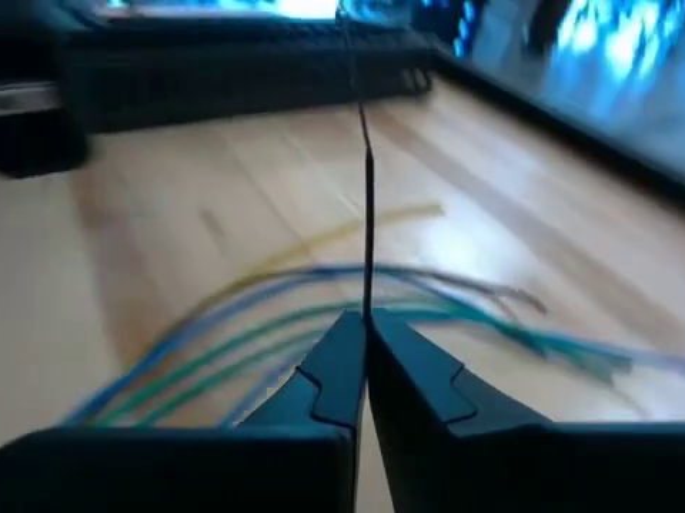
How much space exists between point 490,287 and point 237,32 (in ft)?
0.76

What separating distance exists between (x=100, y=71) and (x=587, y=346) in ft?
0.94

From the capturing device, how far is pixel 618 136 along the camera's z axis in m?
0.34

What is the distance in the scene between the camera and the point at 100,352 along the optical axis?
0.527 ft

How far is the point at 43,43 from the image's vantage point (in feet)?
0.44

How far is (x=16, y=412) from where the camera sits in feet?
0.46

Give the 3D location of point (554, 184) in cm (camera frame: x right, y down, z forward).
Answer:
(14.0, -4.8, 30.6)

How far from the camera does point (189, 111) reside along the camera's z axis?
11.73 inches

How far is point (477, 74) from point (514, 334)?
0.974 ft

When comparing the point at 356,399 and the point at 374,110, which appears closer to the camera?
the point at 356,399

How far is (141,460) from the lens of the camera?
3.4cm

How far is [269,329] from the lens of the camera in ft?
0.59

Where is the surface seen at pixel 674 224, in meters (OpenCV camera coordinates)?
(0.204, -0.020, 0.285)

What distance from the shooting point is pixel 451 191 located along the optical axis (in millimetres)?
281

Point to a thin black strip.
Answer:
(370, 215)

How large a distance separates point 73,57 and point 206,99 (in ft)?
0.26

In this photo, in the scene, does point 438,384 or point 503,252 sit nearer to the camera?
point 438,384

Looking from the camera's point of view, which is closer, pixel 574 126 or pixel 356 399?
pixel 356 399
